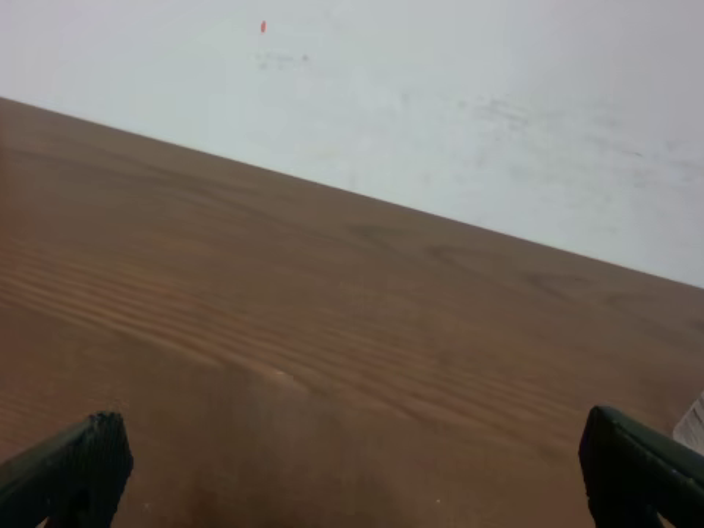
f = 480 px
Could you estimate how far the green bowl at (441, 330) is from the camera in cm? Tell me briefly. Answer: I'd need a view that shows the green bowl, and this one doesn't.
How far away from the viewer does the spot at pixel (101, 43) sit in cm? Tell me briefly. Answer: 56.3 cm.
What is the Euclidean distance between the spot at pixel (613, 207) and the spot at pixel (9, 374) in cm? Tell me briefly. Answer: That's roughly 61.6 cm.
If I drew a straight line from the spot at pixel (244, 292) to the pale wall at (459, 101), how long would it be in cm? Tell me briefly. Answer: approx 33.1 cm
